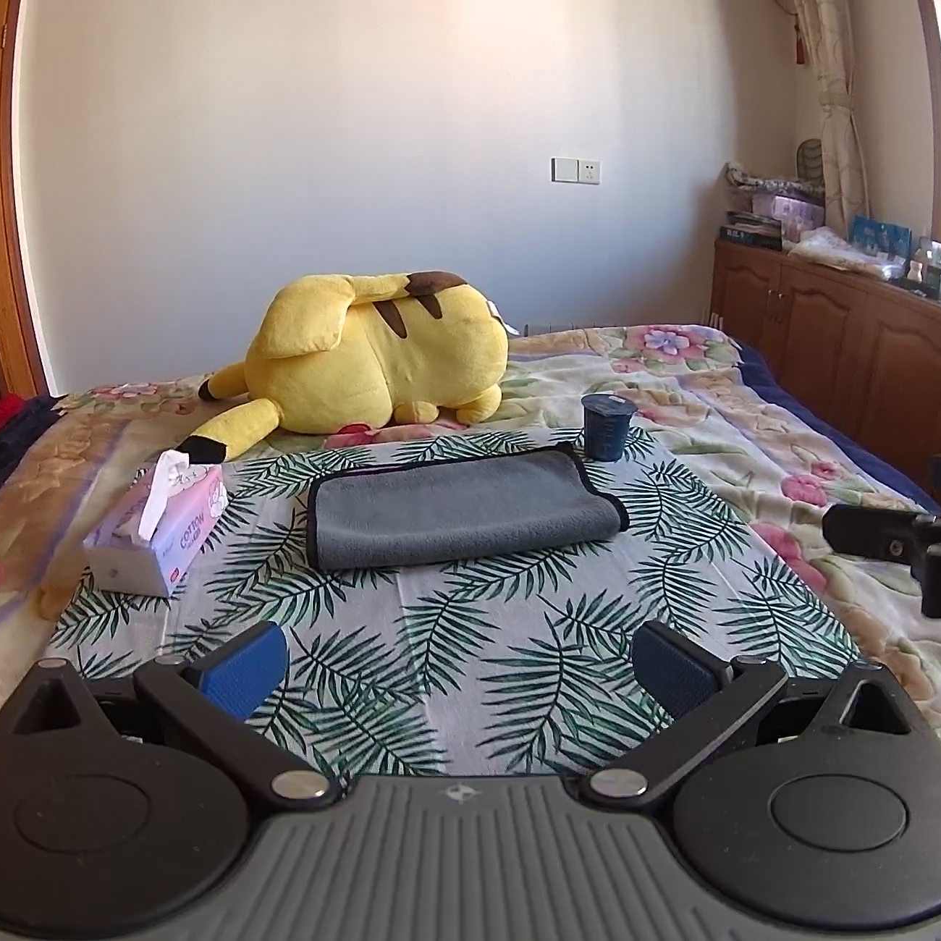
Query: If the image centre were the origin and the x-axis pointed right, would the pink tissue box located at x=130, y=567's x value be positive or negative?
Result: negative
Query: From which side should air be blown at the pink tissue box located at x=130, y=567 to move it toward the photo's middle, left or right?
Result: left
